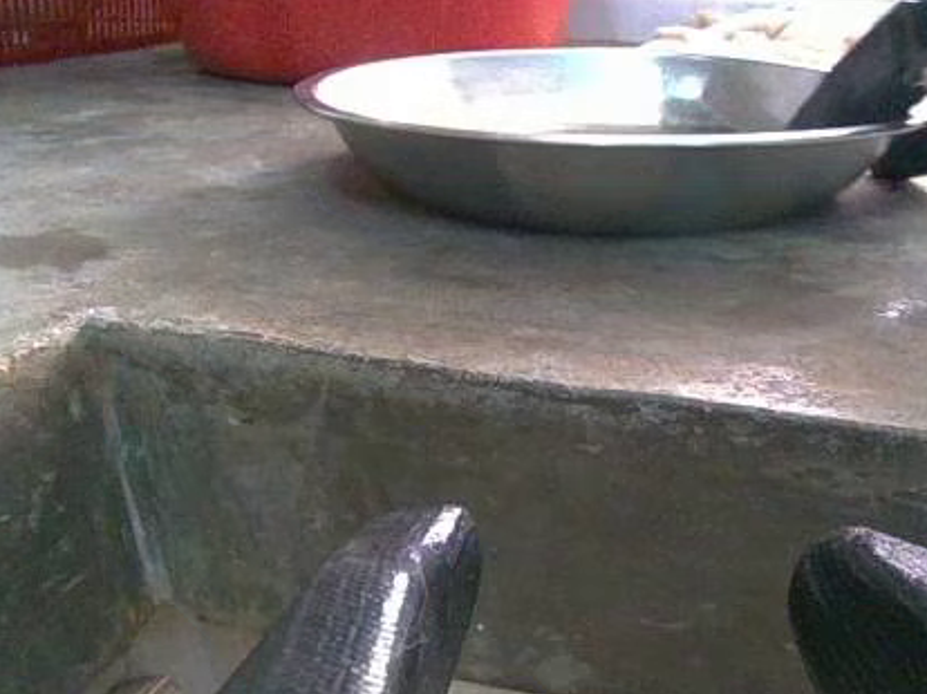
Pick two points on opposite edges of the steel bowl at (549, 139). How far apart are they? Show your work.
True size ≈ 14.7 cm
Endpoints: (345, 139), (890, 139)
Size in pixels = 890 - 345 = 545 px
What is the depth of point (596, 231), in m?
0.240
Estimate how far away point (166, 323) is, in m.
0.181
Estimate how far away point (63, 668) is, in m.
0.191
